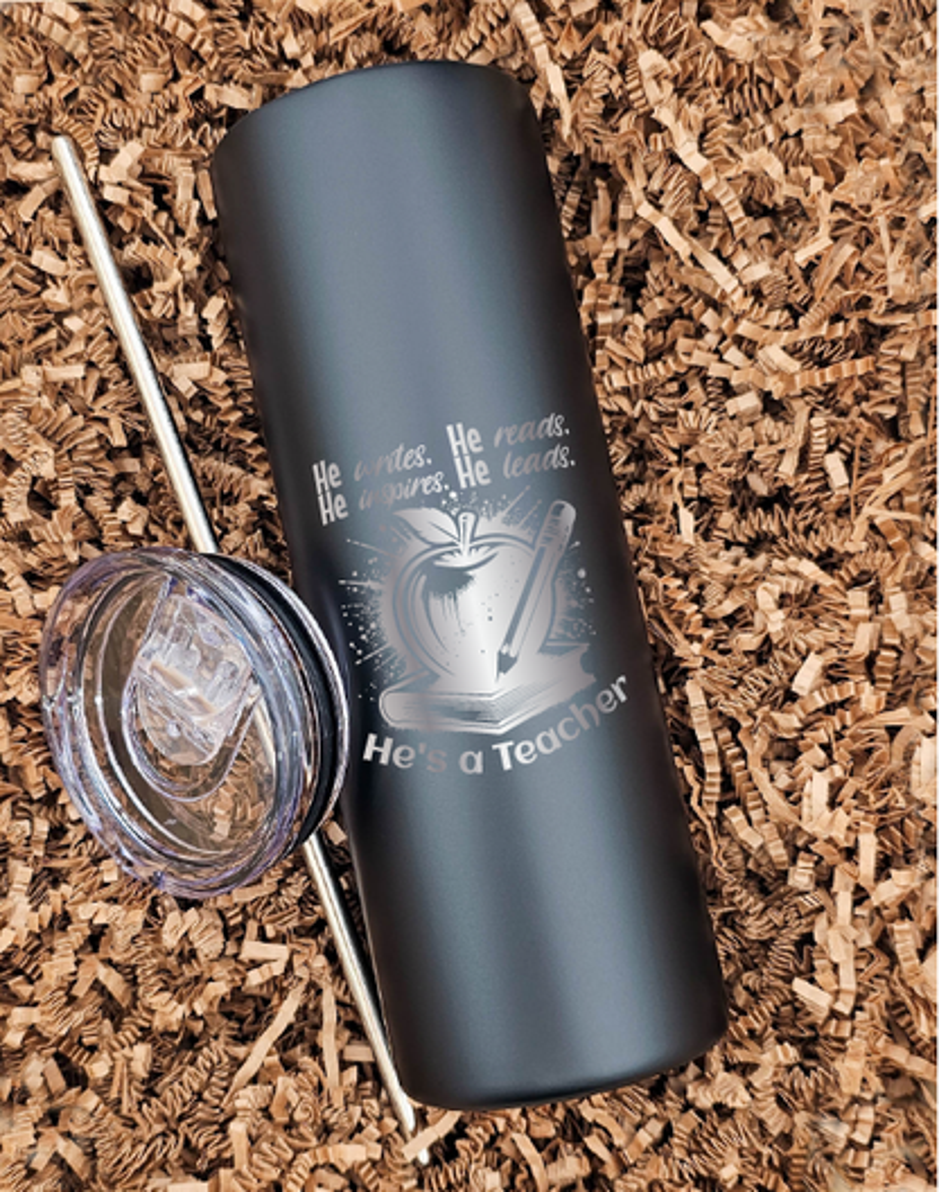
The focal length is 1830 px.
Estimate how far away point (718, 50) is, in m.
0.395
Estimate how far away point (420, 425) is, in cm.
33.8
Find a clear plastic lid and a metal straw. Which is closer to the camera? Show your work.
Clear plastic lid: at (190, 716), depth ≈ 35.6 cm
Metal straw: at (206, 542), depth ≈ 39.4 cm
Compare the depths: 35.6 < 39.4
Answer: clear plastic lid
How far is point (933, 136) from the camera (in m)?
0.390
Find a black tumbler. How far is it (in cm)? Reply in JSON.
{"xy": [468, 588], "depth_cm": 33.8}
